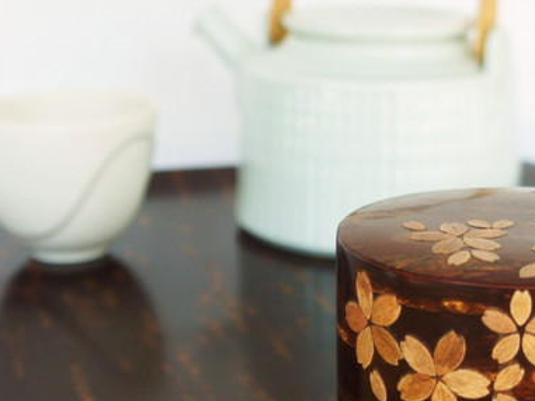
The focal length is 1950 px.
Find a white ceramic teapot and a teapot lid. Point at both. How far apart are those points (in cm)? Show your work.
White ceramic teapot: at (365, 97), depth ≈ 78.9 cm
Teapot lid: at (378, 23), depth ≈ 81.1 cm
Gap in the image plane ≈ 3.3 cm
Depth gap = 81.1 - 78.9 = 2.2 cm
Straight-line distance = sqrt(gap in the image plane^2 + depth gap^2) = sqrt(3.3^2 + 2.2^2) = 4.0 cm
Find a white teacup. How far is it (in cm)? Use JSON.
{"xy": [63, 168], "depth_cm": 78.5}
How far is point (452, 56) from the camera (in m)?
0.818
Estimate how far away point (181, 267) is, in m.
0.798
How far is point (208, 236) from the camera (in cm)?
83.7
